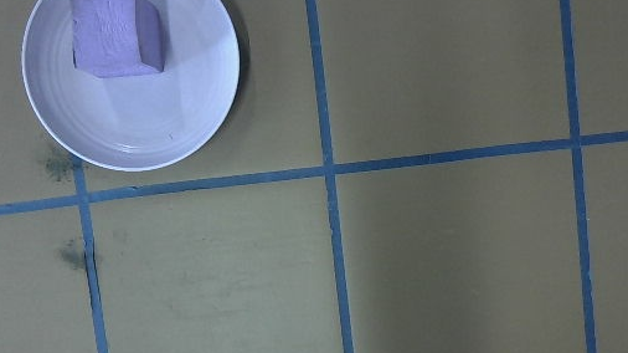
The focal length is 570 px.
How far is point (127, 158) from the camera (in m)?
0.536
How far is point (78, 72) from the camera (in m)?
0.540
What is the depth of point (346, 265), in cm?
55.9
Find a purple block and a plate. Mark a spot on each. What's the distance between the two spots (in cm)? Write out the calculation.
Purple block: pixel (114, 22), depth: about 47.9 cm
Plate: pixel (125, 122), depth: about 54.5 cm
Offset across the image: about 7.7 cm
Depth offset = 54.5 - 47.9 = 6.6 cm
Straight-line distance = sqrt(offset across the image^2 + depth offset^2) = sqrt(7.7^2 + 6.6^2) = 10.1 cm
